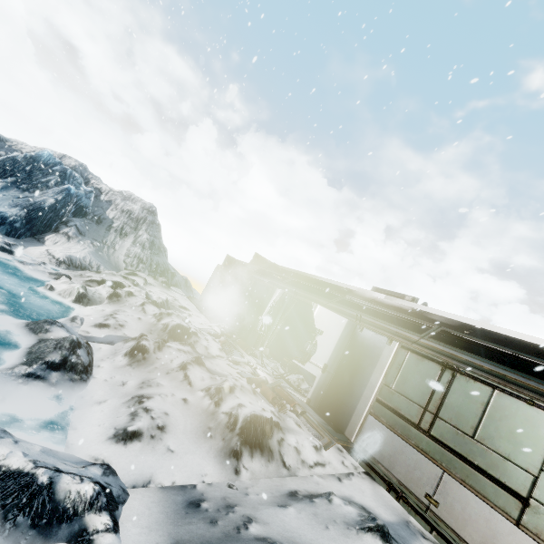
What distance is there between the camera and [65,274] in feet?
39.2

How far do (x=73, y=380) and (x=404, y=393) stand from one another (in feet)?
23.0

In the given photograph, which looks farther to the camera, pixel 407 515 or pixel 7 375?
pixel 407 515

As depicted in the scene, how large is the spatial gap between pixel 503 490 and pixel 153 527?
17.4ft

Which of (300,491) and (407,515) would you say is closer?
(300,491)

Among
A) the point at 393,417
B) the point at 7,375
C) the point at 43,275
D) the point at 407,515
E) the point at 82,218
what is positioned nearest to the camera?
the point at 7,375

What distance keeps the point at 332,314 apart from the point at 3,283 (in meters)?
10.8

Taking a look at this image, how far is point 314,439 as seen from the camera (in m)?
6.61

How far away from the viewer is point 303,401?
27.6 ft

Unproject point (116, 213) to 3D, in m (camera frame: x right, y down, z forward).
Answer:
(-11.03, -4.11, 20.30)

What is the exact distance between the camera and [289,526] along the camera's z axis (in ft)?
12.9

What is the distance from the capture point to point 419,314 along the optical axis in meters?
9.96

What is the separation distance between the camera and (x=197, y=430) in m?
5.36

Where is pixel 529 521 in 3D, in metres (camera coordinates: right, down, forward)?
(3.82, 3.71, 4.41)

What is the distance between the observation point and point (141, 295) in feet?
40.1

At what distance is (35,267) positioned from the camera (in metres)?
11.5

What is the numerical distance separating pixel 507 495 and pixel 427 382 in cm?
204

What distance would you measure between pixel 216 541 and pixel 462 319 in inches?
359

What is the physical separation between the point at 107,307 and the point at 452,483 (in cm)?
1083

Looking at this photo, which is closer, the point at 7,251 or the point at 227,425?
the point at 227,425

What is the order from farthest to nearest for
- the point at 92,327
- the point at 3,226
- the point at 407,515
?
the point at 3,226 → the point at 92,327 → the point at 407,515

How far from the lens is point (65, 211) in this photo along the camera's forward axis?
55.9ft

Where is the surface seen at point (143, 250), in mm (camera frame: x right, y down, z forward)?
(-8822, -1429, 19718)
